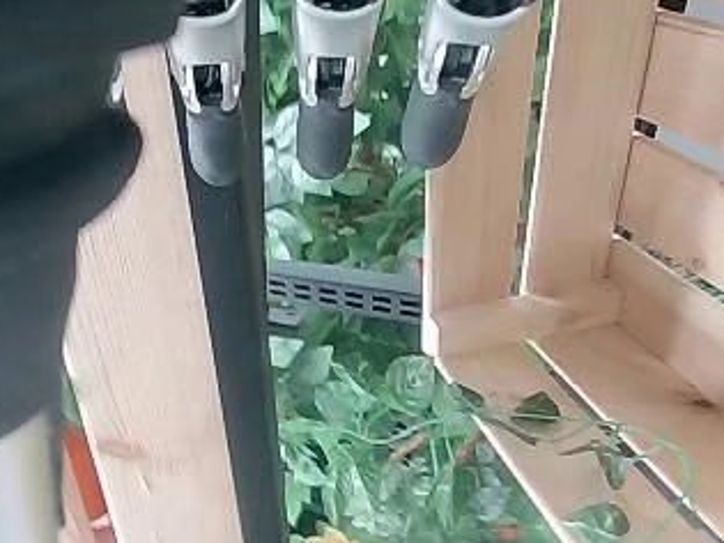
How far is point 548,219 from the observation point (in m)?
0.42

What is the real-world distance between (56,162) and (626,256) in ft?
1.35

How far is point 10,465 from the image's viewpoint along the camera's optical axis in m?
0.06

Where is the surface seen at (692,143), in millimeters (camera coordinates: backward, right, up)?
(-370, 145, 55)

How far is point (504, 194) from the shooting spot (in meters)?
0.41

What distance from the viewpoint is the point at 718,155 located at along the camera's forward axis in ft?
1.17

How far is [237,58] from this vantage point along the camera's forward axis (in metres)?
0.15

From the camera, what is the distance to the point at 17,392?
6.1 centimetres

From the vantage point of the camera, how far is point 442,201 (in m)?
0.40

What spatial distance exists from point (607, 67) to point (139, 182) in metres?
0.25

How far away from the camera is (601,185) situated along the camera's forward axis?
1.380 feet

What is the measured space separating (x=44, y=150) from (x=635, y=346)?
0.42 metres

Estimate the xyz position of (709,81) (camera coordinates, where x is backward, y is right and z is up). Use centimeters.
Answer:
(-35.5, 14.4, 7.9)

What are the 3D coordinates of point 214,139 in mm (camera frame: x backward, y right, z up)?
(-176, -35, 32)

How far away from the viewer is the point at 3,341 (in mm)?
58
